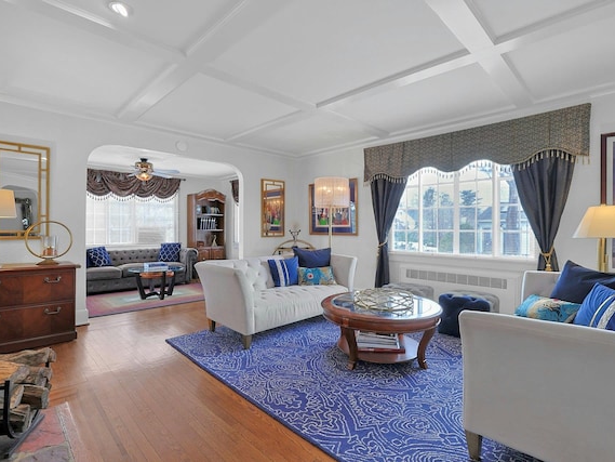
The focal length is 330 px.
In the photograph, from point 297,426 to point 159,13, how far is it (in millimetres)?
2752

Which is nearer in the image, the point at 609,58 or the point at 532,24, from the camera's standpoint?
the point at 532,24

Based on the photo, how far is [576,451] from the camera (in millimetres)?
1395

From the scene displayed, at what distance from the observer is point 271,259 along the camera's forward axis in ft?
13.9

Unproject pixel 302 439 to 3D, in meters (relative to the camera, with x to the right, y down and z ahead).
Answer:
(-0.03, 1.20, 1.89)

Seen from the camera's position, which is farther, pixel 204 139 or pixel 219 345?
pixel 204 139

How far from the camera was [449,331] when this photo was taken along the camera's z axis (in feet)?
11.8

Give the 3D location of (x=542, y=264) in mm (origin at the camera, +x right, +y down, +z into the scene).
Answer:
(2606, 373, 3708)

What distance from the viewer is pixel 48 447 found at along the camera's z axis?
5.76 feet

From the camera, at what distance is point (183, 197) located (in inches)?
326

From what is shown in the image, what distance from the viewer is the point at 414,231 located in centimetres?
497

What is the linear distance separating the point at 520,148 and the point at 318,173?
3.22 m

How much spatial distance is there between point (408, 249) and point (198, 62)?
376cm

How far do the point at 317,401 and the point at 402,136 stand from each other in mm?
3939

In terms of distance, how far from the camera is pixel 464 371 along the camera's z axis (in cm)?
168

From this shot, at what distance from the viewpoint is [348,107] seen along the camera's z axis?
12.7 feet

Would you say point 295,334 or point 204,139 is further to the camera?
point 204,139

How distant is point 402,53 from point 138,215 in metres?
7.03

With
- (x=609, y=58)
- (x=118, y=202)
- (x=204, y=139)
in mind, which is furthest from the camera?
(x=118, y=202)

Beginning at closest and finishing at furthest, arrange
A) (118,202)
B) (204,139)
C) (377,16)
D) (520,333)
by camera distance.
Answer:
(520,333) < (377,16) < (204,139) < (118,202)

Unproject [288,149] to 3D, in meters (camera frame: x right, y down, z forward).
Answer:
(-0.36, -1.47, 5.96)

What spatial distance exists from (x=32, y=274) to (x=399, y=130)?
475 cm

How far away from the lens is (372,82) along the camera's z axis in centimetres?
319
